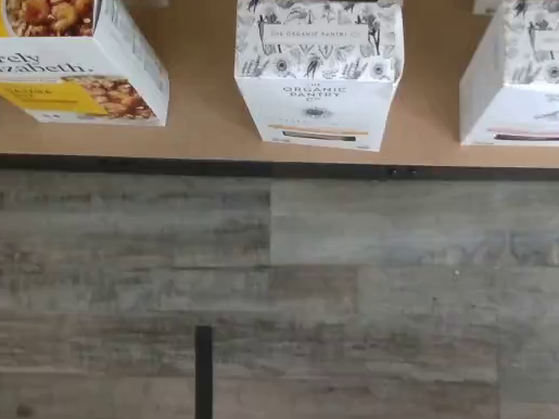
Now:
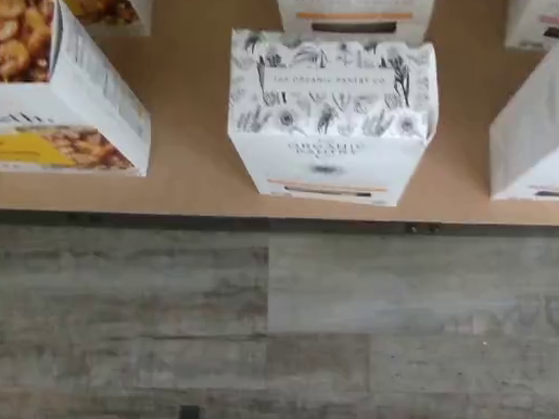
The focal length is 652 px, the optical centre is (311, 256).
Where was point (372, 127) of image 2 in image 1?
[350, 72]
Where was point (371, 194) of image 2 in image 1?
[356, 138]
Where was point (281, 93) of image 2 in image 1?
[277, 45]
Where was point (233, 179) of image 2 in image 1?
[240, 128]
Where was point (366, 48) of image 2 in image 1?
[345, 8]
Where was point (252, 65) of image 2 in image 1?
[254, 22]
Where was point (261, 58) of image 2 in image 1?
[260, 16]
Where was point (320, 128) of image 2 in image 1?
[309, 73]
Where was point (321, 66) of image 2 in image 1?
[309, 23]
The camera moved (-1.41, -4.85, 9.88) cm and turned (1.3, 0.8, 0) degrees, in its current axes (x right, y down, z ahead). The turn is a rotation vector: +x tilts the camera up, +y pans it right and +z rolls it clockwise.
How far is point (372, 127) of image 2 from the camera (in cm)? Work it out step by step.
Same point in image 1: (350, 72)
Lens distortion: small
Corrected for the turn = (350, 72) rotated by (-1.3, -0.8, 0) degrees = (341, 88)
Shift in y = 88 − 127 = -39 px
Pixels from centre = 88 − 256 = -168 px
Depth = (focal length × move down − pixels from centre × move ahead) / shift = (652 × (-4.85) − (-168) × 9.88) / (-39) = (-3162.2 − (-1659.84)) / (-39) = -1502.36 / (-39) = 38.5 cm
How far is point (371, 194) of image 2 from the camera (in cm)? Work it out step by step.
Same point in image 1: (356, 138)
Lens distortion: small
Corrected for the turn = (356, 138) rotated by (-1.3, -0.8, 0) degrees = (347, 153)
Shift in y = 153 − 194 = -41 px
Pixels from centre = 153 − 256 = -103 px
Depth = (focal length × move down − pixels from centre × move ahead) / shift = (652 × (-4.85) − (-103) × 9.88) / (-41) = (-3162.2 − (-1017.64)) / (-41) = -2144.56 / (-41) = 52.3 cm
